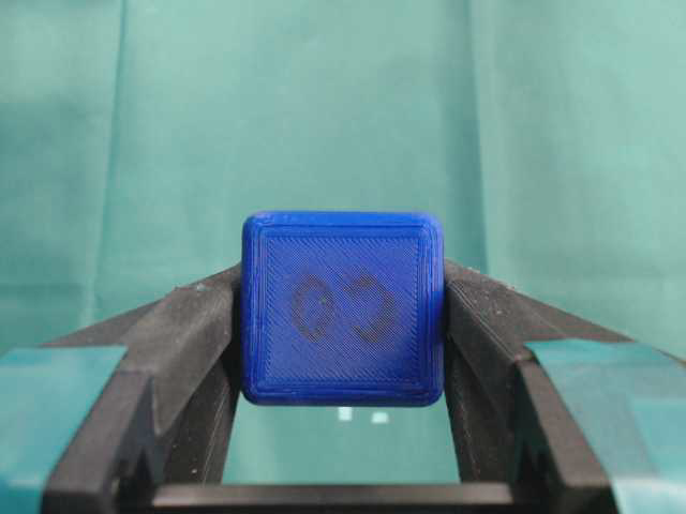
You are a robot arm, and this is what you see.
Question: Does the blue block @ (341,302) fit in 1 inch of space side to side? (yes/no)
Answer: no

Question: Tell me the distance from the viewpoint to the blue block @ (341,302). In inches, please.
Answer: 5.6 inches

